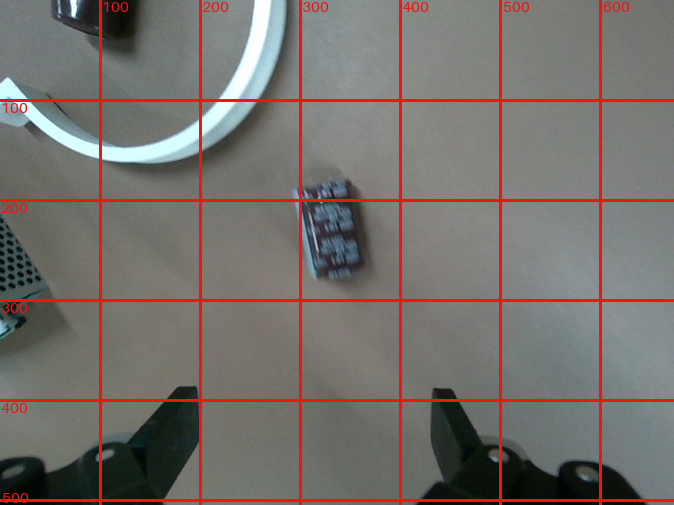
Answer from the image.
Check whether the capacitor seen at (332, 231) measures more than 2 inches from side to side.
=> No
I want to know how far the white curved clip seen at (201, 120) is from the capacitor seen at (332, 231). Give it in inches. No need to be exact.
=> ~3 inches
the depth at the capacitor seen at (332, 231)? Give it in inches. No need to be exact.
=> ~8 inches
